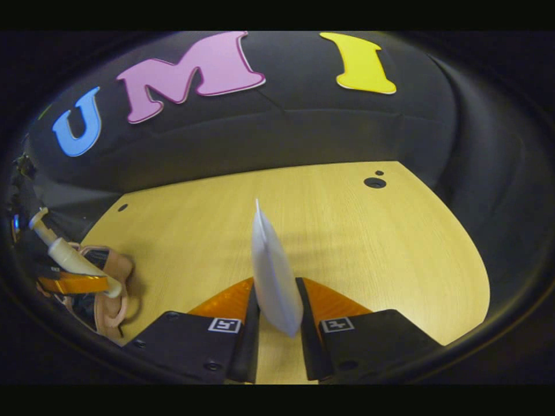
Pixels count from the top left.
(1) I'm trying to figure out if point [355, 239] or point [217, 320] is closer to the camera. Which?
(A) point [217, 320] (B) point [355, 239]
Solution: (A)
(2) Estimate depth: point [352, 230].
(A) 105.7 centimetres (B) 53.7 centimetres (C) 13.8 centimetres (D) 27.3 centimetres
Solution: (D)
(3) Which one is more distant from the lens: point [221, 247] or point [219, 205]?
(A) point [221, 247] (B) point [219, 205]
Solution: (B)
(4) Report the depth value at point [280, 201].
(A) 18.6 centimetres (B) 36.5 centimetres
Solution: (B)
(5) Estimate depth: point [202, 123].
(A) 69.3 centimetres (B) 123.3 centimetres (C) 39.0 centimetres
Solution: (C)
